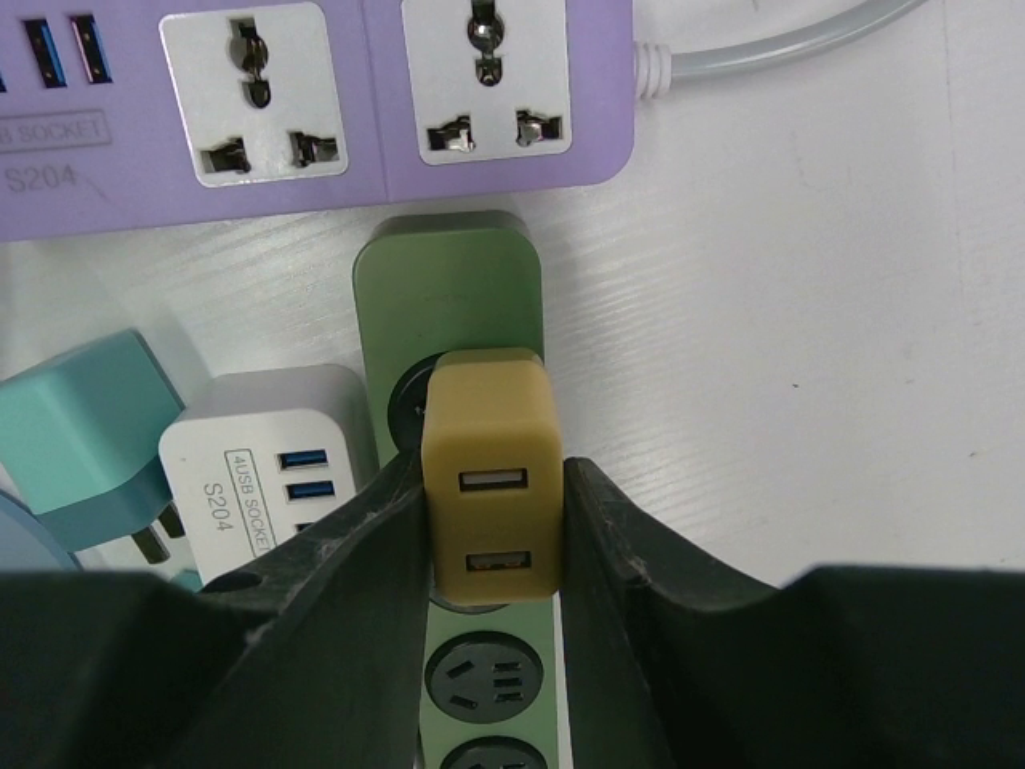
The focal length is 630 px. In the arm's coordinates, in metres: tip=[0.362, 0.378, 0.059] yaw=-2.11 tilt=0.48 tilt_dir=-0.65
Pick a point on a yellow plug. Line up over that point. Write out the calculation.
Yellow plug: pixel (492, 439)
Spot straight below the gripper: (491, 385)
Gap right in the image ≈ -0.002 m
Gap up in the image ≈ 0.020 m, after correcting for the viewing angle (in raw pixels, the point is below the landing spot)
Image right, in the arm's axes = (cos(yaw), sin(yaw)) = (cos(-2.11), sin(-2.11)) = (-0.513, -0.858)
Image up, in the arm's axes = (-sin(yaw), cos(yaw)) = (0.858, -0.513)
Move = gap right * image right + gap up * image up = -0.002 * (-0.513, -0.858) + 0.020 * (0.858, -0.513) = (0.018, -0.009) m
New position = tip + move = (0.362, 0.378) + (0.018, -0.009) = (0.380, 0.369) m
Distance to move = sqrt(0.018^2 + (-0.009)^2) = 0.02012 m
Lined up before the move (within 0.02 m)? 0.02012 >= 0.02, so no
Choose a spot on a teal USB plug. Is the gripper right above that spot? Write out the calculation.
Teal USB plug: pixel (87, 415)
Spot straight below the gripper: (491, 385)
Gap right in the image ≈ -0.098 m
Gap up in the image ≈ 0.008 m, after correcting for the viewing angle (in raw pixels, the point is below the landing spot)
Image right, in the arm's axes = (cos(yaw), sin(yaw)) = (cos(-2.11), sin(-2.11)) = (-0.513, -0.858)
Image up, in the arm's axes = (-sin(yaw), cos(yaw)) = (0.858, -0.513)
Move = gap right * image right + gap up * image up = -0.098 * (-0.513, -0.858) + 0.008 * (0.858, -0.513) = (0.057, 0.080) m
New position = tip + move = (0.362, 0.378) + (0.057, 0.080) = (0.419, 0.458) m
Distance to move = sqrt(0.057^2 + 0.080^2) = 0.098 m
Lined up (within 0.02 m)? 0.098 >= 0.02, so no
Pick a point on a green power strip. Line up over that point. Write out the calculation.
Green power strip: pixel (442, 284)
Spot straight below the gripper: (491, 385)
Gap right in the image ≈ -0.012 m
Gap up in the image ≈ 0.038 m
Image right, in the arm's axes = (cos(yaw), sin(yaw)) = (cos(-2.11), sin(-2.11)) = (-0.513, -0.858)
Image up, in the arm's axes = (-sin(yaw), cos(yaw)) = (0.858, -0.513)
Move = gap right * image right + gap up * image up = -0.012 * (-0.513, -0.858) + 0.038 * (0.858, -0.513) = (0.039, -0.009) m
New position = tip + move = (0.362, 0.378) + (0.039, -0.009) = (0.401, 0.369) m
Distance to move = sqrt(0.039^2 + (-0.009)^2) = 0.040 m
Lined up before the move (within 0.02 m)? 0.040 >= 0.02, so no
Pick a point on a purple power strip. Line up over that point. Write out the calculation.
Purple power strip: pixel (93, 152)
Spot straight below the gripper: (491, 385)
Gap right in the image ≈ -0.087 m
Gap up in the image ≈ 0.067 m
Image right, in the arm's axes = (cos(yaw), sin(yaw)) = (cos(-2.11), sin(-2.11)) = (-0.513, -0.858)
Image up, in the arm's axes = (-sin(yaw), cos(yaw)) = (0.858, -0.513)
Move = gap right * image right + gap up * image up = -0.087 * (-0.513, -0.858) + 0.067 * (0.858, -0.513) = (0.102, 0.040) m
New position = tip + move = (0.362, 0.378) + (0.102, 0.040) = (0.464, 0.418) m
Distance to move = sqrt(0.102^2 + 0.040^2) = 0.110 m
Lined up before the move (within 0.02 m)? 0.110 >= 0.02, so no
